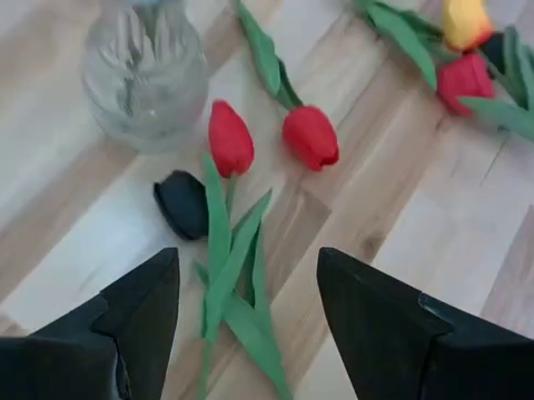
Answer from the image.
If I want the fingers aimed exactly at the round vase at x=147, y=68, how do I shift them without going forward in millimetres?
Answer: The offset is 43 mm to the left and 57 mm up.
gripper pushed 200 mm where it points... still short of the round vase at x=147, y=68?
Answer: No
